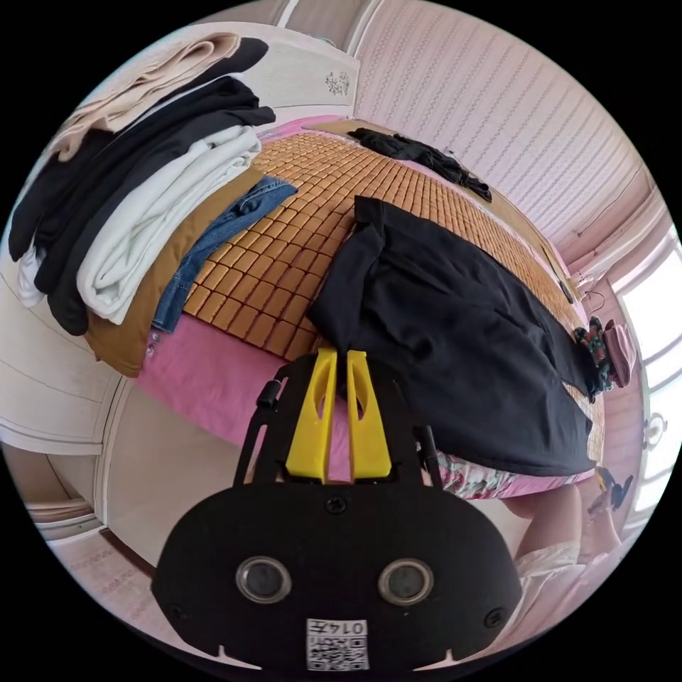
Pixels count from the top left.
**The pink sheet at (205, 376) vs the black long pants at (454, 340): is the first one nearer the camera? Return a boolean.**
true

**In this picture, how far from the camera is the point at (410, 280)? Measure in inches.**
10.6 in

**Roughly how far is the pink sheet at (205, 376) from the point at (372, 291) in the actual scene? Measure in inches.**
8.8 in

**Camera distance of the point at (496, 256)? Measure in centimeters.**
50.3 cm

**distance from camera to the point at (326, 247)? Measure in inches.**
11.1 in

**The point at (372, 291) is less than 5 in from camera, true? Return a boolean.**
false

